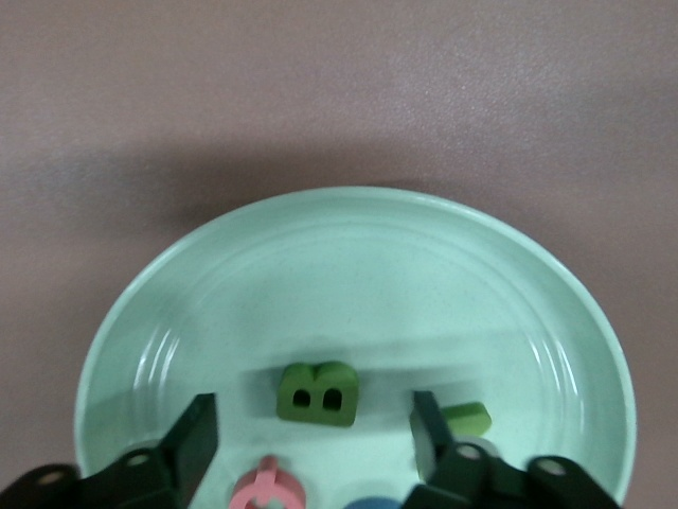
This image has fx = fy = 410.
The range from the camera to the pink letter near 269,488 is 17.0 cm.
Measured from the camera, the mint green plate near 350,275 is 15.2 cm away.
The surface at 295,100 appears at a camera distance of 14.0 cm.
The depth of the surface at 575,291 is 12.8 cm.
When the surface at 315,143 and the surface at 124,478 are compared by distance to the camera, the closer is the surface at 124,478.
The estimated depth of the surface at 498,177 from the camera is 14.5 cm.
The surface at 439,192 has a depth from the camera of 14.7 cm.
